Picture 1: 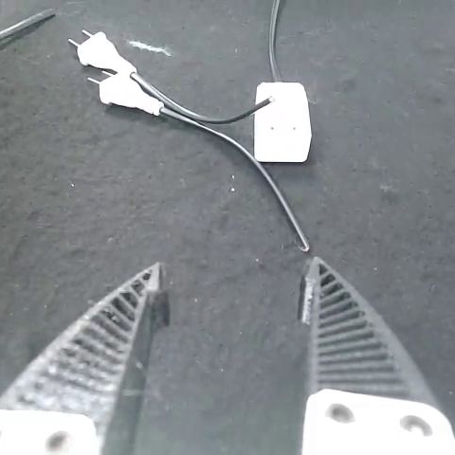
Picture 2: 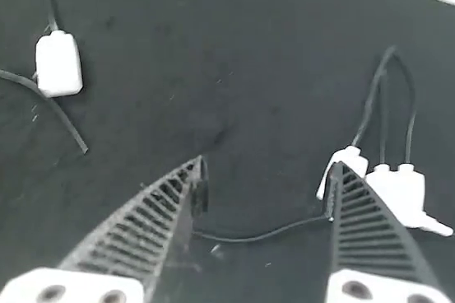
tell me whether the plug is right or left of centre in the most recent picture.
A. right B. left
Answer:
B
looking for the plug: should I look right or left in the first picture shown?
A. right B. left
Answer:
B
